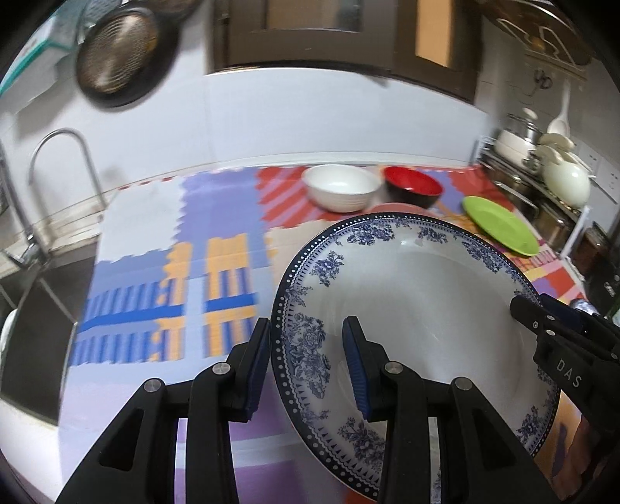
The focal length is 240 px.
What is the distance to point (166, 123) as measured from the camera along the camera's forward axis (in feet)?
1.096

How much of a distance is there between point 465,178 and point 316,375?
721 mm

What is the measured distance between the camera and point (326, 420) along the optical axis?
9.0 centimetres

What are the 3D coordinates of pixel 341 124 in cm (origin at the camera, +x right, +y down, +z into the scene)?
(7.3, -29.3, 43.9)

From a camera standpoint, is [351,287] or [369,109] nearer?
[351,287]

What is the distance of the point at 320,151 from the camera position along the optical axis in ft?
1.549

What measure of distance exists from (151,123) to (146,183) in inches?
4.89

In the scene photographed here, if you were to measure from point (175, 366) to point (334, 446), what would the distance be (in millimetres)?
184

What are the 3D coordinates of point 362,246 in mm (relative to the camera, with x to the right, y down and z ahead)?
(41, -13, 172)

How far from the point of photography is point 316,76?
1.157 ft

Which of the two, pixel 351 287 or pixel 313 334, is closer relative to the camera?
pixel 313 334

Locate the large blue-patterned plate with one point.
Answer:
(419, 309)

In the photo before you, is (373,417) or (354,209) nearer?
(373,417)

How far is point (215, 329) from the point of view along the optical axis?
0.230m

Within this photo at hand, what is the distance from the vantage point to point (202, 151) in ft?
1.308

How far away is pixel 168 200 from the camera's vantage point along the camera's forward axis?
1.305 ft

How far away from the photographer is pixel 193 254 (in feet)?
1.031

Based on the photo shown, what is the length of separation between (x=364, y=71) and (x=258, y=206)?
361mm
